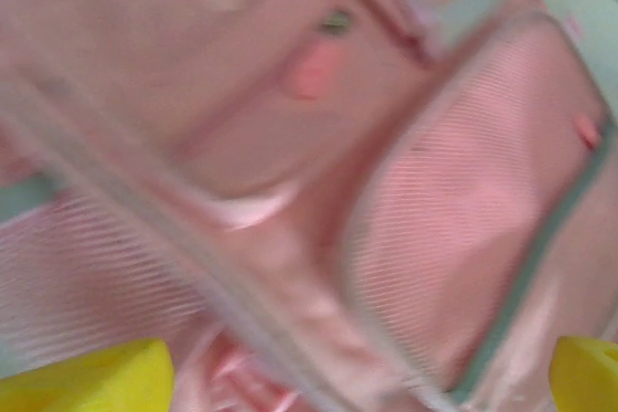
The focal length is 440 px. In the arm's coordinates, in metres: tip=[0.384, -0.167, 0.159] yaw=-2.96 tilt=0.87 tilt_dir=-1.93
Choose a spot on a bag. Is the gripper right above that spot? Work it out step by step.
Bag: pixel (344, 166)
Spot straight below the gripper: (257, 344)
Offset right in the picture ≈ 0.032 m
Offset up in the picture ≈ 0.069 m
Picture right, in the arm's axes = (cos(yaw), sin(yaw)) = (cos(-2.96), sin(-2.96)) = (-0.984, -0.181)
Picture up, in the arm's axes = (-sin(yaw), cos(yaw)) = (0.181, -0.984)
Move = offset right * picture right + offset up * picture up = 0.032 * (-0.984, -0.181) + 0.069 * (0.181, -0.984) = (-0.019, -0.074) m
Goal = tip + move = (0.384, -0.167) + (-0.019, -0.074) = (0.365, -0.241) m
Length of the move = sqrt((-0.019)^2 + (-0.074)^2) = 0.076 m
Lined up (within 0.02 m)? 0.076 >= 0.02, so no
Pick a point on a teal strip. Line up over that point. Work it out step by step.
Teal strip: pixel (459, 394)
Spot straight below the gripper: (257, 344)
Offset right in the picture ≈ 0.087 m
Offset up in the picture ≈ -0.024 m
Picture right, in the arm's axes = (cos(yaw), sin(yaw)) = (cos(-2.96), sin(-2.96)) = (-0.984, -0.181)
Picture up, in the arm's axes = (-sin(yaw), cos(yaw)) = (0.181, -0.984)
Move = offset right * picture right + offset up * picture up = 0.087 * (-0.984, -0.181) + (-0.024) * (0.181, -0.984) = (-0.090, 0.008) m
Goal = tip + move = (0.384, -0.167) + (-0.090, 0.008) = (0.294, -0.159) m
Length of the move = sqrt((-0.090)^2 + 0.008^2) = 0.090 m
Lined up before the move (within 0.02 m)? 0.090 >= 0.02, so no
